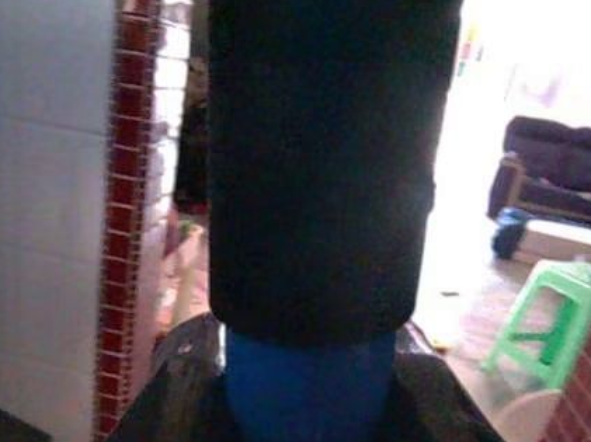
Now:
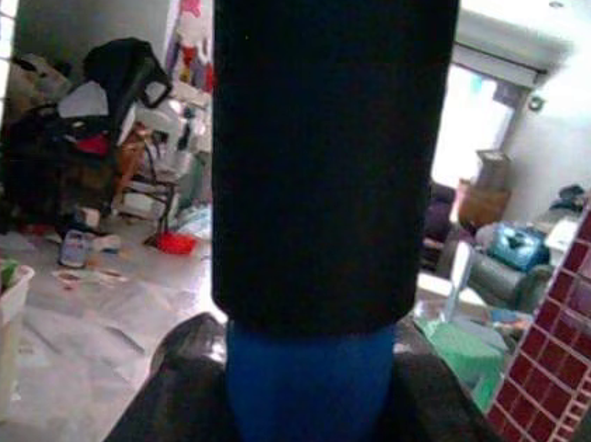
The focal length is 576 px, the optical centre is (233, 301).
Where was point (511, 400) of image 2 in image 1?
out of view
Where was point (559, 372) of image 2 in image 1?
out of view
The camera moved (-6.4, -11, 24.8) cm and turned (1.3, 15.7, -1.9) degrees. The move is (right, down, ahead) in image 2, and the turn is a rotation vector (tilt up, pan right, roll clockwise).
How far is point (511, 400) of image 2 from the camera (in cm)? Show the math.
Same point in image 1: out of view, so can't triangulate
Depth by eye ≈ 91.4 cm
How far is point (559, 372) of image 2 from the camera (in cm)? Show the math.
Same point in image 1: out of view, so can't triangulate
Depth by eye ≈ 82.5 cm
